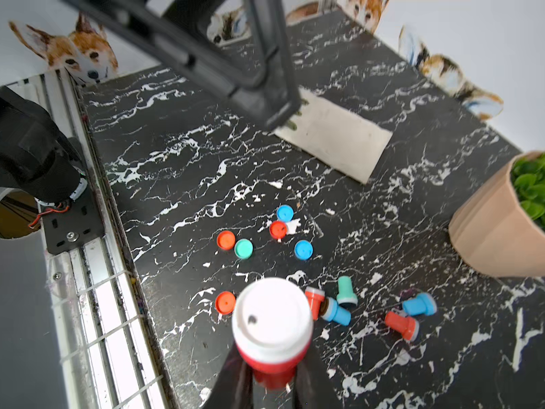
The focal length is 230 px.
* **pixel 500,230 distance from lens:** 0.264m.
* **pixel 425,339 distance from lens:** 0.290m.
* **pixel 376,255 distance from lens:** 0.339m.
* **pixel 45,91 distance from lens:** 0.461m.
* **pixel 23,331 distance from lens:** 0.279m.
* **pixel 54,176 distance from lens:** 0.319m.
